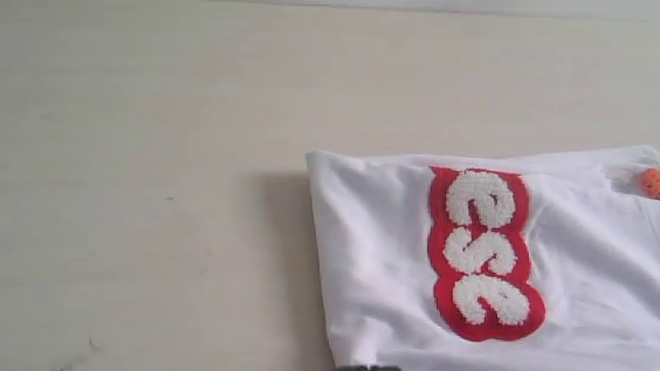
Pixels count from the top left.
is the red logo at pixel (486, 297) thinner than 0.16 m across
Yep.
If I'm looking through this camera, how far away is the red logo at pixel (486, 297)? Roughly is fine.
Approx. 0.35 m.
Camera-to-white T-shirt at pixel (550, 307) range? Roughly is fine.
Approx. 0.36 m.
